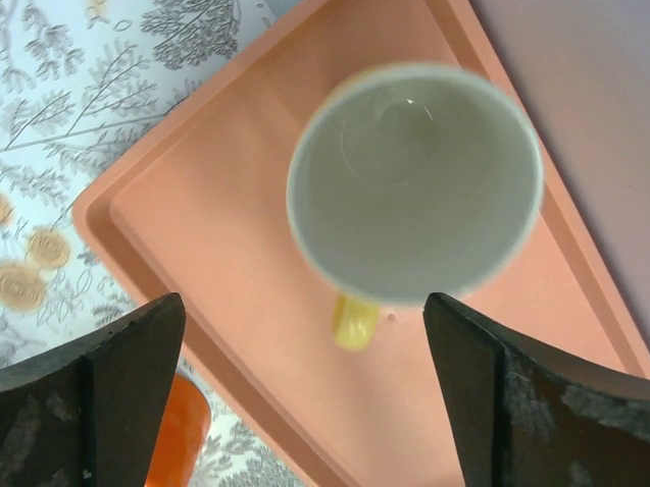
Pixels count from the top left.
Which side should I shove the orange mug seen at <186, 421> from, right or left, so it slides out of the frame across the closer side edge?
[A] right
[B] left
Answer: [A] right
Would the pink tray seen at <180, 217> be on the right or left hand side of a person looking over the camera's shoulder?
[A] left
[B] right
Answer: [A] left
